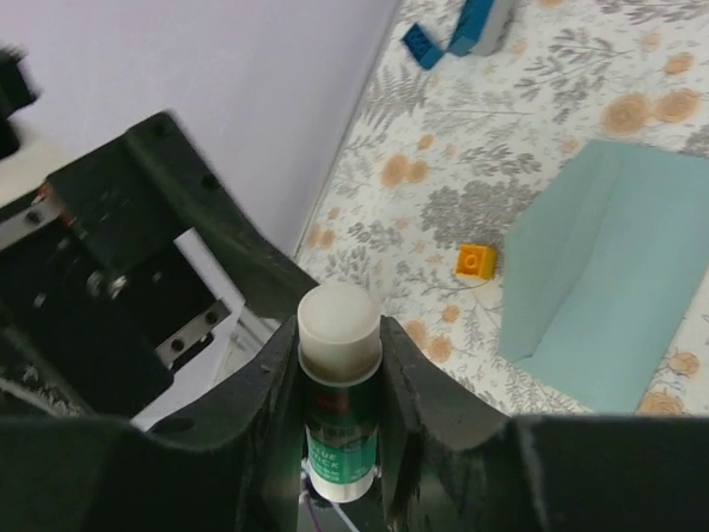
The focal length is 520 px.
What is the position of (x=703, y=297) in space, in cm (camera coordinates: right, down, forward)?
(26.1, 2.3, 38.9)

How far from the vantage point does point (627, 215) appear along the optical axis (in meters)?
0.441

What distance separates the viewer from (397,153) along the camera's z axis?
26.44 inches

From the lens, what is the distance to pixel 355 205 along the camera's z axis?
708 mm

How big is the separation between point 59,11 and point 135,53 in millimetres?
91

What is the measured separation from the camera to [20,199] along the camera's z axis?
209 millimetres

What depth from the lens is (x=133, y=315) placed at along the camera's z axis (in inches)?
9.01

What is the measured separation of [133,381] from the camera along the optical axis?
0.699ft

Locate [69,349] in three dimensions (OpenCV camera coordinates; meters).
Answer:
(-0.114, 0.033, 0.203)

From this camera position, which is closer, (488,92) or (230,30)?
(488,92)

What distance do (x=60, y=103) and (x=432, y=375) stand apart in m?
0.667

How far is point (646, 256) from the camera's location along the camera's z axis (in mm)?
425

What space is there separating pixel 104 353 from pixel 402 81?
0.587 metres

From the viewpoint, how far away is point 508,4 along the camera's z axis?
0.568m

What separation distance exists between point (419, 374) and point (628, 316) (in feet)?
1.276

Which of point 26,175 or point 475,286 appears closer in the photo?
point 26,175

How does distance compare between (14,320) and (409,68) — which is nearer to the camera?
(14,320)

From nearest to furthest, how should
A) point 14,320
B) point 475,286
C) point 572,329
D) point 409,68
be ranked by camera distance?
point 14,320 < point 572,329 < point 475,286 < point 409,68

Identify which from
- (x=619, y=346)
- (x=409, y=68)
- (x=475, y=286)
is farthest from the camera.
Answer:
(x=409, y=68)

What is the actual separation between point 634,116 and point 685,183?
0.262ft

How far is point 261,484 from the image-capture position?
0.236 feet

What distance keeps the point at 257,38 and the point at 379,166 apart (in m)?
0.254

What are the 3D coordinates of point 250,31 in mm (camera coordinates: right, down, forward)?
(-145, -326, 711)
